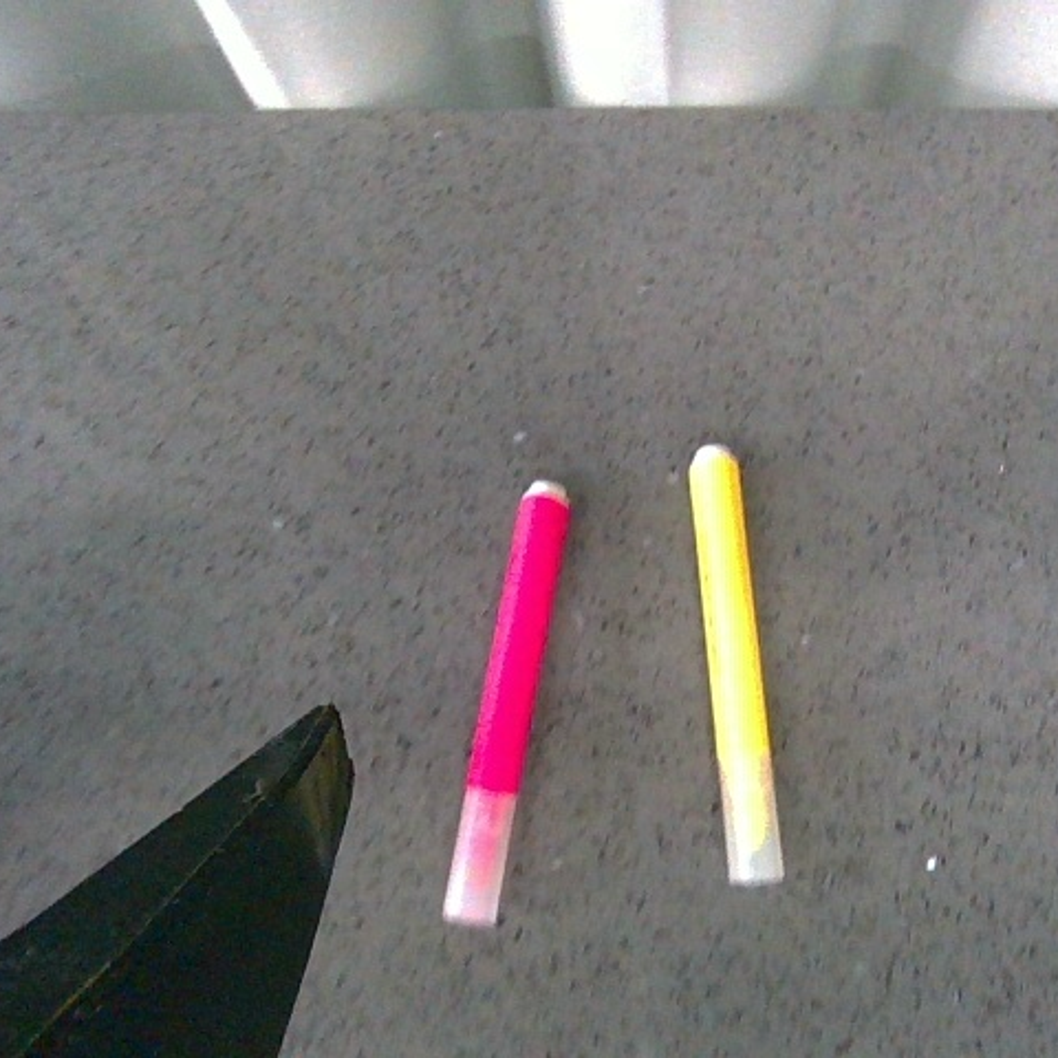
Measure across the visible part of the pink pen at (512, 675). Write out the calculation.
True size ≈ 13.4 cm
Edges: (468, 924), (547, 484)
Size in the image = √((547 - 468)² + (924 - 484)²) = 447 px
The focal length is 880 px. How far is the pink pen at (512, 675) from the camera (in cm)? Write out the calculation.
Distance = focal length × true size / size in the image = 880 × 13.4 / 447 = 26.4 cm
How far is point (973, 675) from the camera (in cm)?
26.7
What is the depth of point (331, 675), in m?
0.282
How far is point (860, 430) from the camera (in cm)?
29.6
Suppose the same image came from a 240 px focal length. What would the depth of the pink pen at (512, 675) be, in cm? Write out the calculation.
Distance = focal length × true size / size in the image = 240 × 13.4 / 447 = 7.2 cm
